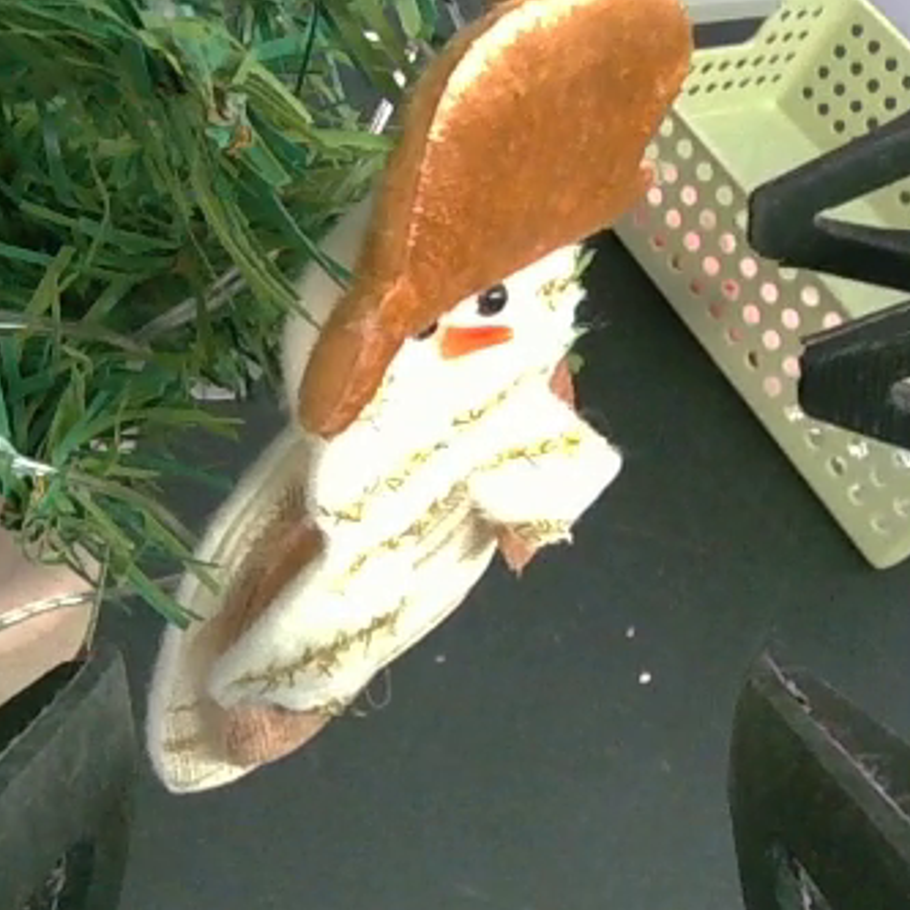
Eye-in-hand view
How far forward, along the gripper's axis, is the snowman ornament from the tips of the jaws?
[A] 37 millimetres
[B] 20 millimetres

[A] 37 millimetres

Vertical offset of the snowman ornament w.r.t. gripper axis, tool frame. A rough figure will do.

up: 6 millimetres

